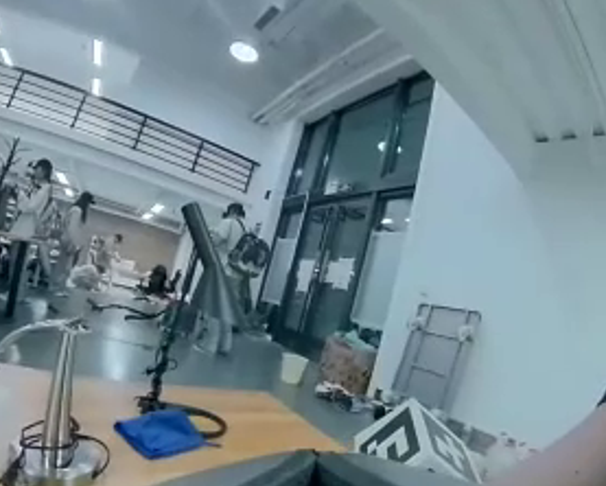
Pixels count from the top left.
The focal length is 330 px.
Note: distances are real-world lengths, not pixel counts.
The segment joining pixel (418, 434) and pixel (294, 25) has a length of 5.1m.
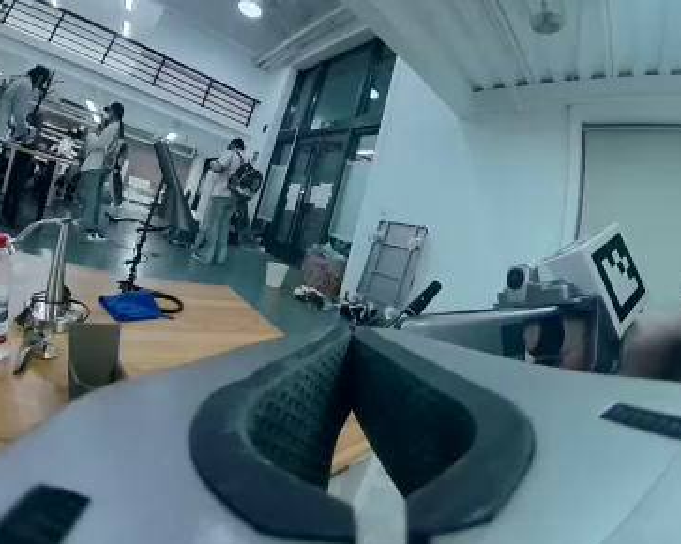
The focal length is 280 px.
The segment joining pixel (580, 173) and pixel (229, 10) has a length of 5.9m.
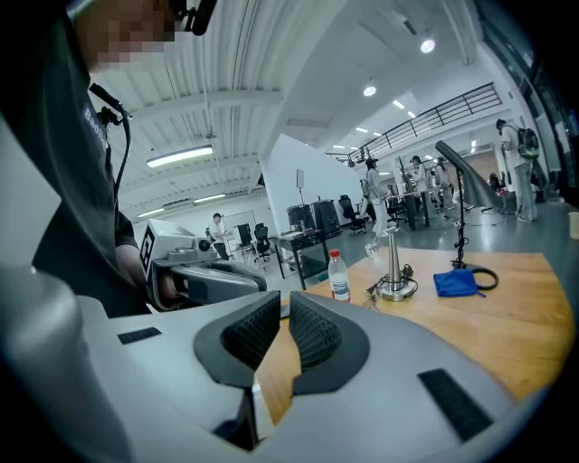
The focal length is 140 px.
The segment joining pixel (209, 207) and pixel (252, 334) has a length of 5.3m.
